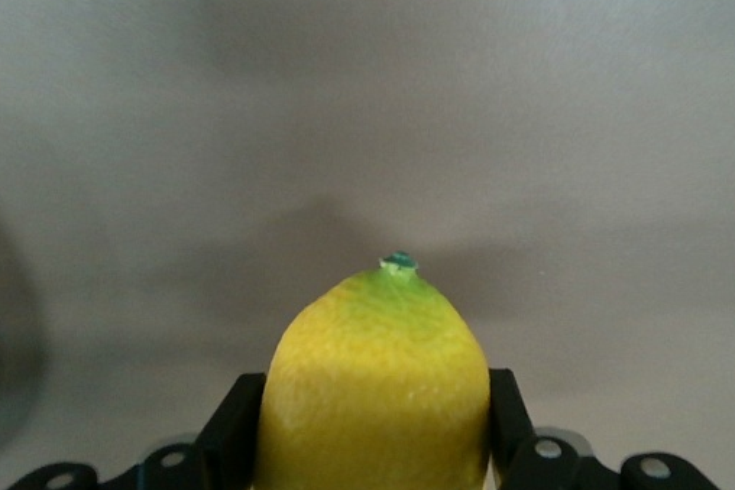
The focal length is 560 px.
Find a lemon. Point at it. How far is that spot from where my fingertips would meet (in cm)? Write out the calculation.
Where the fingertips would meet: at (376, 392), depth ~ 16.4 cm
Lemon: at (375, 424), depth ~ 11.8 cm
Ahead = object depth - fingertip depth = 11.8 - 16.4 = -4.6 cm
Right of the fingertips ~ 0.3 cm
Down from the fingertips ~ -1.0 cm
Distance = sqrt(ahead**2 + right**2 + down**2) = sqrt((-4.6)**2 + 0.3**2 + (-1.0)**2) = 4.7 cm
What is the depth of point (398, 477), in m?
0.116
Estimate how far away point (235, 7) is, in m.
0.185
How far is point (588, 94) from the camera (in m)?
0.192
